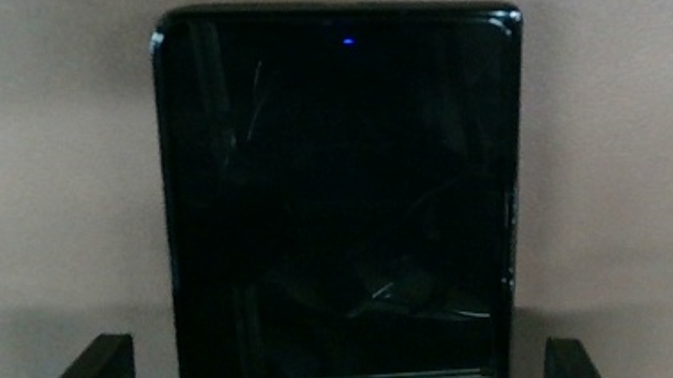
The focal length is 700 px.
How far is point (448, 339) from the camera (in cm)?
14.3
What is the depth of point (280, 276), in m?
0.137
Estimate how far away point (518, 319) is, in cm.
15.7
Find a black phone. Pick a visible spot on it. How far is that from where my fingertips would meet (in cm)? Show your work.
Where the fingertips would meet: at (341, 352), depth ≈ 16.4 cm
Black phone: at (340, 137), depth ≈ 13.2 cm
Ahead = object depth - fingertip depth = 13.2 - 16.4 = -3.2 cm
Right of the fingertips ≈ 0.2 cm
Down from the fingertips ≈ -5.3 cm
Total distance = sqrt(ahead^2 + right^2 + down^2) = sqrt((-3.2)^2 + 0.2^2 + (-5.3)^2) = 6.2 cm
